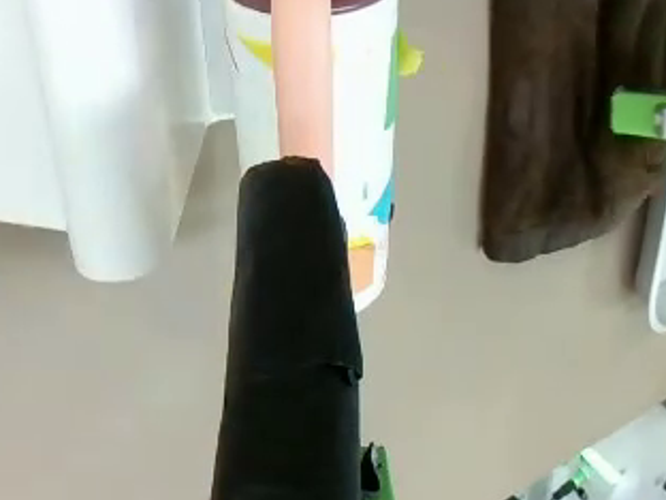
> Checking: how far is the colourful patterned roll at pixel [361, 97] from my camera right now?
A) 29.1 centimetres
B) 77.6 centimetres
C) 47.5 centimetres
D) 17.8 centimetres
D
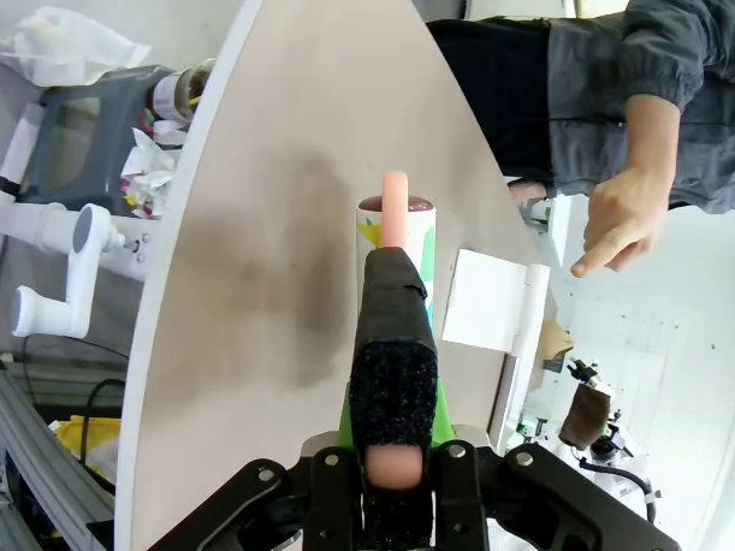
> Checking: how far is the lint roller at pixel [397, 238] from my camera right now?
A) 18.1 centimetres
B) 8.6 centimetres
A
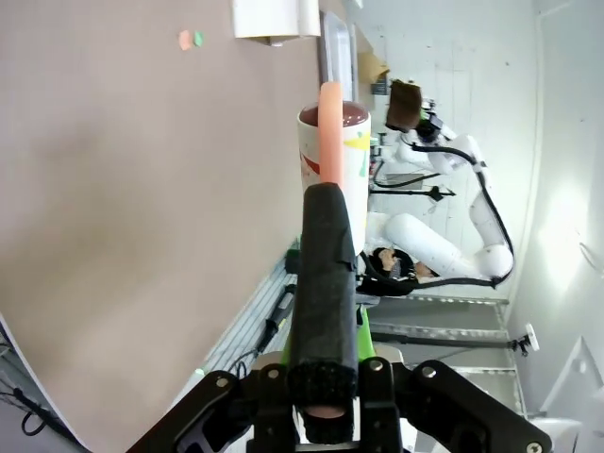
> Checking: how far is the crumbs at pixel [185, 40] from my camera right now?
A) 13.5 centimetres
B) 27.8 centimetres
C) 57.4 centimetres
B
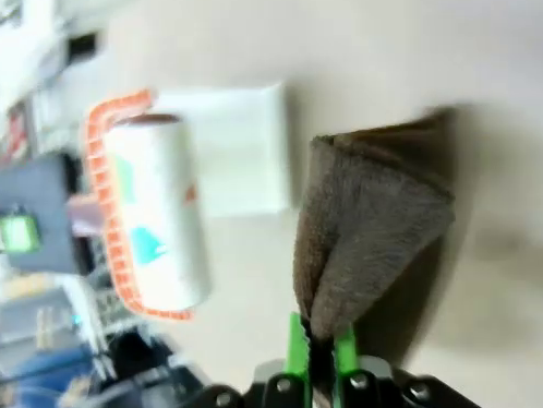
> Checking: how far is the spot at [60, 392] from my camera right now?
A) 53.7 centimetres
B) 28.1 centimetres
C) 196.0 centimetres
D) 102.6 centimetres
C
